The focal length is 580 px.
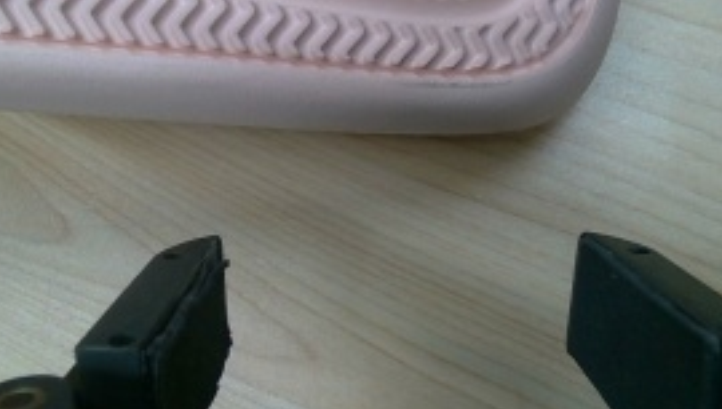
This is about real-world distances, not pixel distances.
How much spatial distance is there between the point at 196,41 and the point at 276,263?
0.07 m

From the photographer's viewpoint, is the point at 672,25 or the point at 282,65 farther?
the point at 672,25

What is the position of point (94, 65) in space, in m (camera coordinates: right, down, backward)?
(-0.048, -0.025, -0.104)

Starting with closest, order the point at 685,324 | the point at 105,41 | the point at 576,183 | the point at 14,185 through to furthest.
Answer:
1. the point at 685,324
2. the point at 105,41
3. the point at 576,183
4. the point at 14,185

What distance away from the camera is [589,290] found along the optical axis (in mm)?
96

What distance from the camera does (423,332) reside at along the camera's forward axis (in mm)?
148

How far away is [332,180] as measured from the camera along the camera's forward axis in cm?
15.8

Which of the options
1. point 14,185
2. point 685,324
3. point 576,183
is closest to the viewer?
point 685,324

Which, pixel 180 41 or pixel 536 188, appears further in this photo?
pixel 536 188

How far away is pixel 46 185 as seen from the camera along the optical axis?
6.64 inches

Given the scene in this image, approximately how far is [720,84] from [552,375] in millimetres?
85

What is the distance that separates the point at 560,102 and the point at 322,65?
2.15 inches

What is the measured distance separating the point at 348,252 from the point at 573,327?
0.06 meters

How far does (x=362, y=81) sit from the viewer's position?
0.12m

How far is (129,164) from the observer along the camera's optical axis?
0.546ft

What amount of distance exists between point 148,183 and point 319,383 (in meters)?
0.07

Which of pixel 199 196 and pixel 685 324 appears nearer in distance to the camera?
pixel 685 324

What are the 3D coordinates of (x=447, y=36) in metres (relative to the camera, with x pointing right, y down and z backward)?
(0.017, -0.034, -0.119)

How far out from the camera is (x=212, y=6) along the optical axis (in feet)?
0.36

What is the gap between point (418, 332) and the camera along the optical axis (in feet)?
0.49

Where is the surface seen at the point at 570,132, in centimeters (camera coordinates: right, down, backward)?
(5.4, -1.9, -15.2)

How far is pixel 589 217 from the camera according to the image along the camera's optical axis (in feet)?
0.48

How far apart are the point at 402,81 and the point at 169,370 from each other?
0.236 ft
